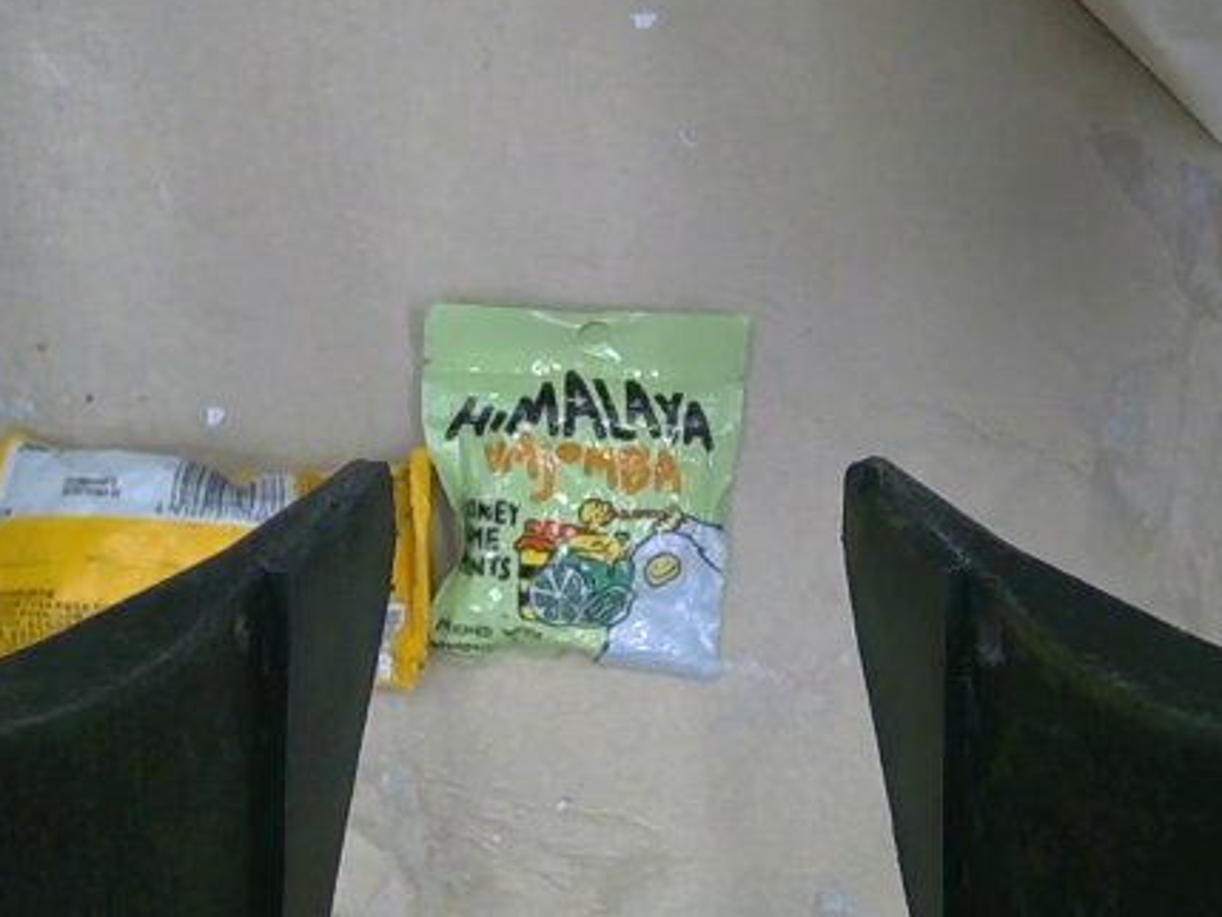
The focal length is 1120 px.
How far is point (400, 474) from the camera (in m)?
0.30
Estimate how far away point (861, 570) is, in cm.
13.8
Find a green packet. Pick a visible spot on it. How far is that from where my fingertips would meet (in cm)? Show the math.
Where the fingertips would meet: pixel (617, 481), depth ~ 15.0 cm
Green packet: pixel (585, 431), depth ~ 30.6 cm
Forward = object depth - fingertip depth = 30.6 - 15.0 = 15.6 cm
Right of the fingertips ~ -1.0 cm
Down from the fingertips ~ 0.3 cm
Distance = sqrt(forward**2 + right**2 + down**2) = sqrt(15.6**2 + (-1.0)**2 + 0.3**2) = 15.6 cm
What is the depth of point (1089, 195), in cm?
33.6
